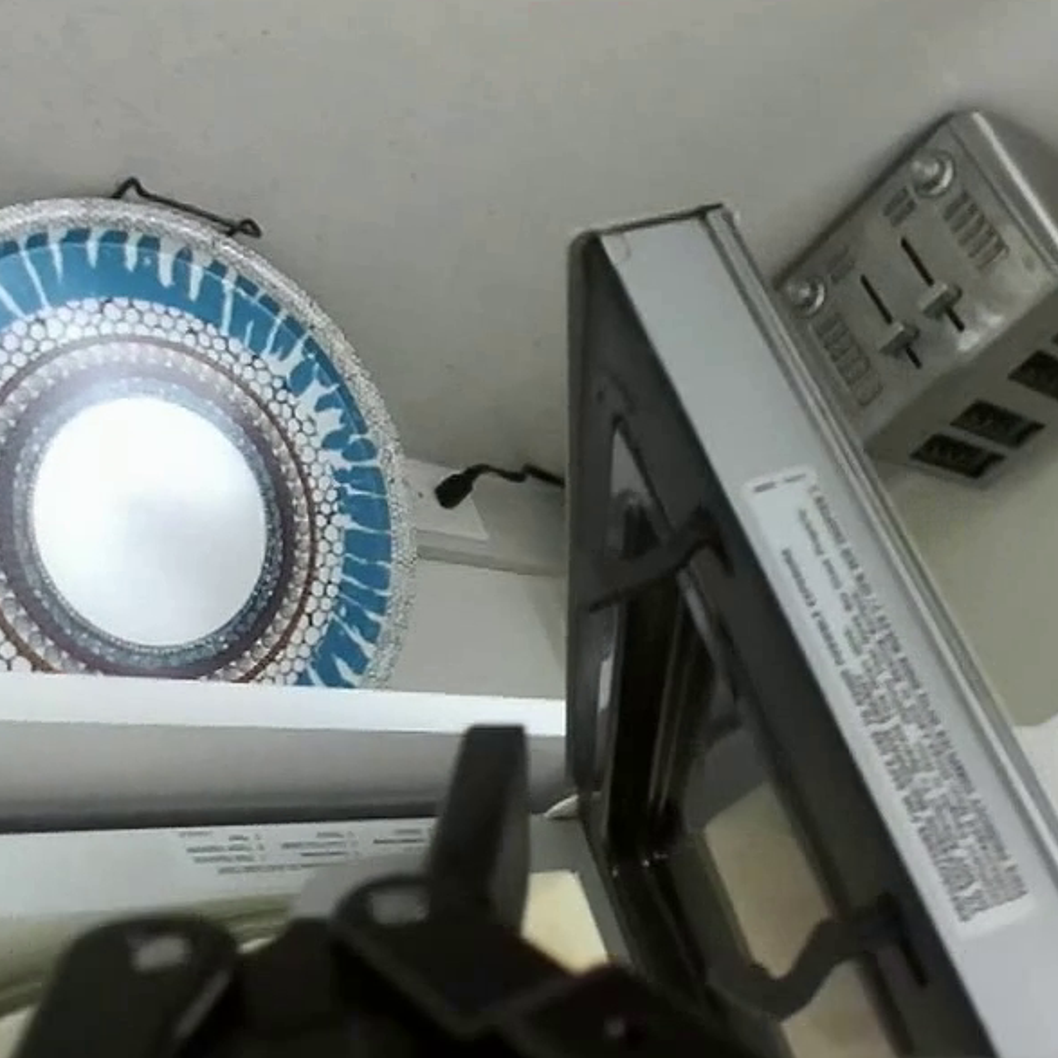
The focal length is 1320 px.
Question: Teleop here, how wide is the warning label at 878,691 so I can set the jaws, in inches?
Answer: 0.7 in.

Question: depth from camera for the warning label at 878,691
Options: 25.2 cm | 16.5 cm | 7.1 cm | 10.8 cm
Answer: 25.2 cm

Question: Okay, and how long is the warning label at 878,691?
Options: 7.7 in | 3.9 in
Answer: 3.9 in

